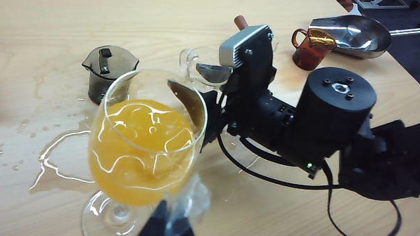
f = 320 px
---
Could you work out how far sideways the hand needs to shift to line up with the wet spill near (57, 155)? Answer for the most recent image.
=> left by 6.0 in
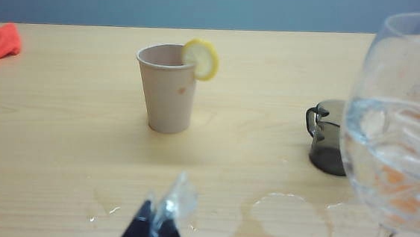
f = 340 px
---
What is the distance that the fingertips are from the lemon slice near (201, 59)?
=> 10.9 in
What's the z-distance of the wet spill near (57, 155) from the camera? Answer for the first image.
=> 14.2 in
